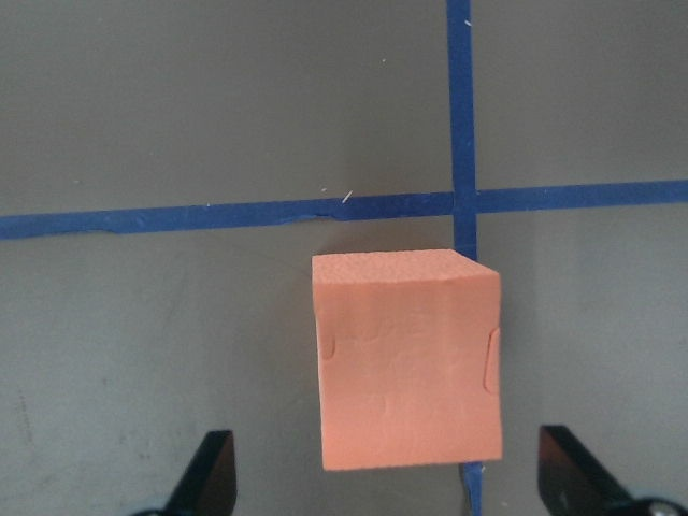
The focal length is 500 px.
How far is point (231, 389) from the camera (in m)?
0.214
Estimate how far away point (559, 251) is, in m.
0.213
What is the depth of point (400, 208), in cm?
20.6
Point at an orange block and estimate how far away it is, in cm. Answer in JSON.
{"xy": [406, 319], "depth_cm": 15.3}
